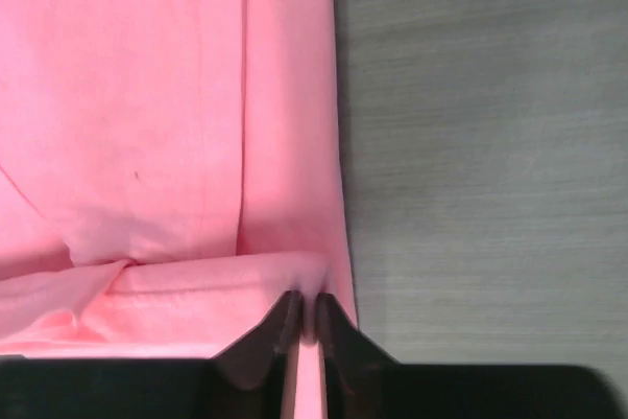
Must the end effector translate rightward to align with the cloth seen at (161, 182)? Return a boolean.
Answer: false
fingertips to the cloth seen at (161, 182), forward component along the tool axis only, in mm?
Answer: Depth-wise, along the approach, the cloth seen at (161, 182) lies in front of the fingers by 54 mm.
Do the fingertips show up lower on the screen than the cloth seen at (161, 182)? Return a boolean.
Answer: True.
